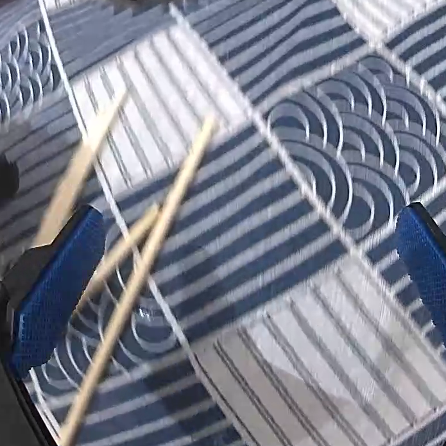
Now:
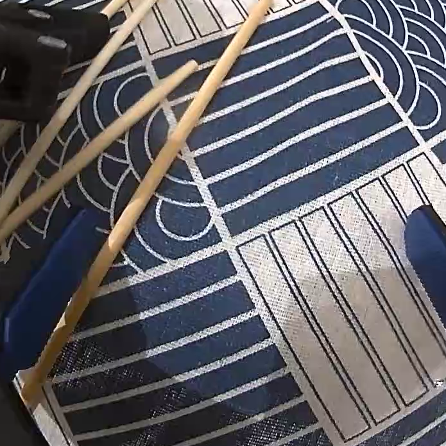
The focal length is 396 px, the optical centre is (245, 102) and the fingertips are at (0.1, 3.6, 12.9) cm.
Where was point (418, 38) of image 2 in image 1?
[353, 136]
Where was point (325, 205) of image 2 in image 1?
[265, 316]
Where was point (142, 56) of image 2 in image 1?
[106, 194]
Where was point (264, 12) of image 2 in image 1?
[206, 140]
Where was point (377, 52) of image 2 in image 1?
[309, 164]
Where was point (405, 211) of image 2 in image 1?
[337, 314]
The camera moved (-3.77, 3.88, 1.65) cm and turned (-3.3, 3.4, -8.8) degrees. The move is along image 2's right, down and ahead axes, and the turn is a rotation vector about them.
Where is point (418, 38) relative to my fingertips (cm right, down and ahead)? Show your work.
Same point in image 1: (353, 136)
Lens distortion: too large to triangulate
Depth ≈ 15.3 cm
Right of the camera ≈ 7.2 cm
Down from the camera ≈ -2.7 cm
From the fingertips = (right, down, depth) - fingertips = (7.2, -2.7, 15.3) - (0.1, 3.6, 12.9) = (7.1, -6.3, 2.4) cm
Between the fingers? no
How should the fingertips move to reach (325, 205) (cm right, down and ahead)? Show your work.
Same point in image 1: (265, 316)
Lens distortion: noticeable, but triangulation still works here
Corrected for the turn = (265, 316) rotated by (3.3, -3.4, 8.8) degrees = (211, 286)
Shift in x = 211 - 325 = -114 px
Pixels from centre = 211 - 245 = -34 px
Depth = (focal length · move right - pixels from centre · move ahead) / shift = (396 · (-3.77) - (-34) · 1.65) / (-114) = (-1492.92 - (-56.1)) / (-114) = -1436.82 / (-114) = 12.6 cm
Right of the camera ≈ 2.6 cm
Down from the camera ≈ 3.4 cm
From the fingertips = (right, down, depth) - fingertips = (2.6, 3.4, 12.6) - (0.1, 3.6, 12.9) = (2.5, -0.2, -0.3) cm
Between the fingers? maybe
